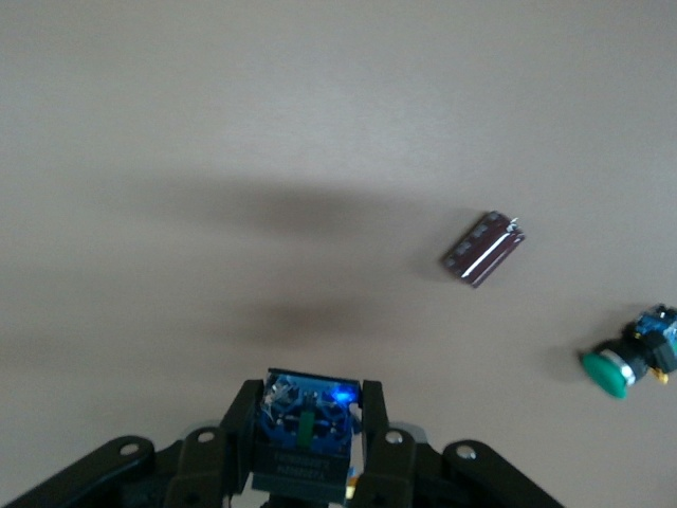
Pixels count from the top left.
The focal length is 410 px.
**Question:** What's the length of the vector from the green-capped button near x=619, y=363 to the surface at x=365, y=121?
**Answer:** Just about 260mm.

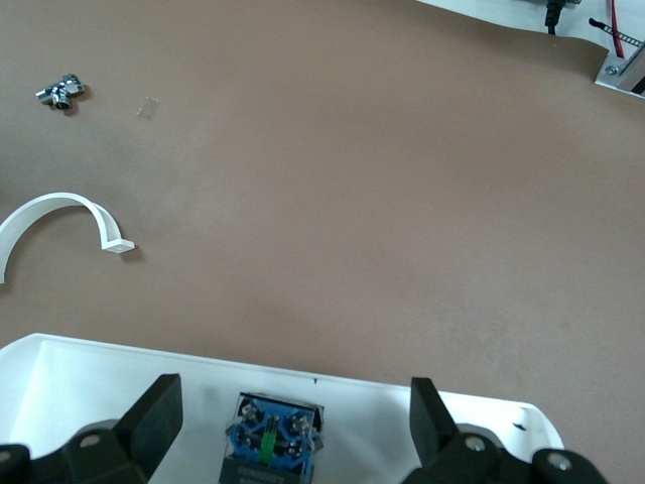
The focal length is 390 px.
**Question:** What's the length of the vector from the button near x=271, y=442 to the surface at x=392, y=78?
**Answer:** Just about 436mm.

